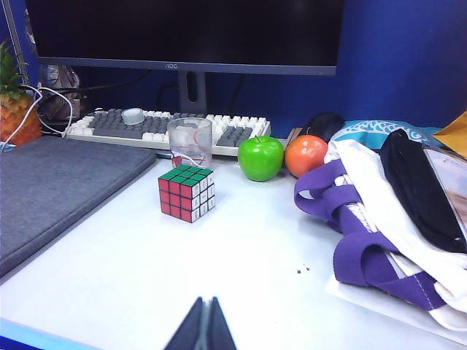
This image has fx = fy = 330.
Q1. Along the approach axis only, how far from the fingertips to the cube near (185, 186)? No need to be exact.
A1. It's 30 centimeters.

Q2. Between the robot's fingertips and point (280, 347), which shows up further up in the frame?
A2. In the frame, the robot's fingertips appear further up.

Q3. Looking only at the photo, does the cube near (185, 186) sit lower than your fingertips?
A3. No.

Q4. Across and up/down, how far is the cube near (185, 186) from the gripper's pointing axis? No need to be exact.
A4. You'd move 7 centimeters to the left and 16 centimeters down.

